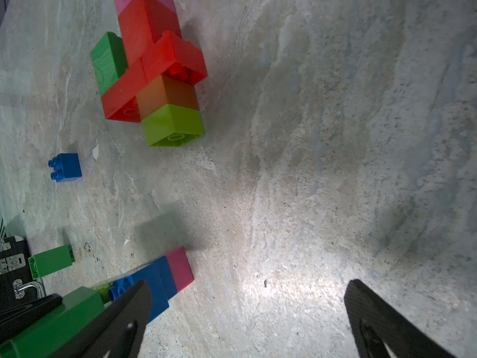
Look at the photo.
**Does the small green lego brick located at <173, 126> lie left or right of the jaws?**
Left

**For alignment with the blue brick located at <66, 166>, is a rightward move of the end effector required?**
No

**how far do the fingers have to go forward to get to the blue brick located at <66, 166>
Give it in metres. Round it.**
~0.18 metres

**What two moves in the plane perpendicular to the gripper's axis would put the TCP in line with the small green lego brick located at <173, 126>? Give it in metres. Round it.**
Left: 0.05 metres; up: 0.05 metres

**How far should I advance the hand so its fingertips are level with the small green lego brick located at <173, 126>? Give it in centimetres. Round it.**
~8 centimetres

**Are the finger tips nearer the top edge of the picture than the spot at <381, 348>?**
Yes

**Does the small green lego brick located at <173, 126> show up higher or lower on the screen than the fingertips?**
Higher

